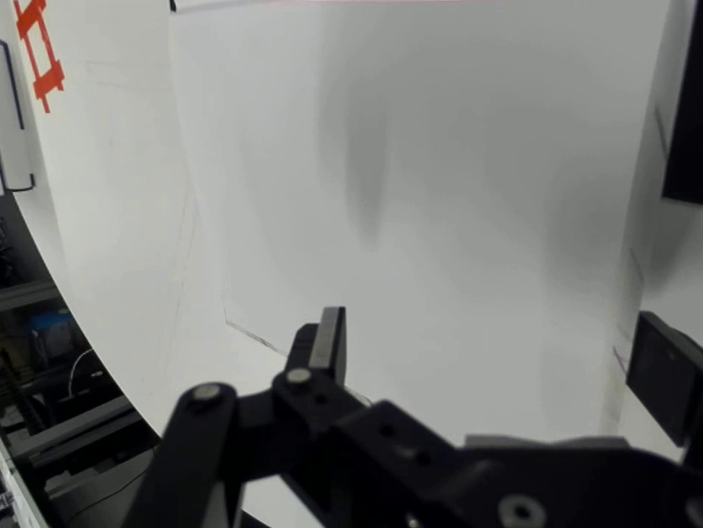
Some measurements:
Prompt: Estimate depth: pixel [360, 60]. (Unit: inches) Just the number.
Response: 7.9

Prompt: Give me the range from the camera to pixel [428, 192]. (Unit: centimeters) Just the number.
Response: 20.2

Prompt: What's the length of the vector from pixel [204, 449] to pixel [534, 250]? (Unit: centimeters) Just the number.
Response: 13.1

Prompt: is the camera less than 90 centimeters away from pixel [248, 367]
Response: Yes

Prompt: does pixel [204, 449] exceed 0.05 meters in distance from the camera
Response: Yes

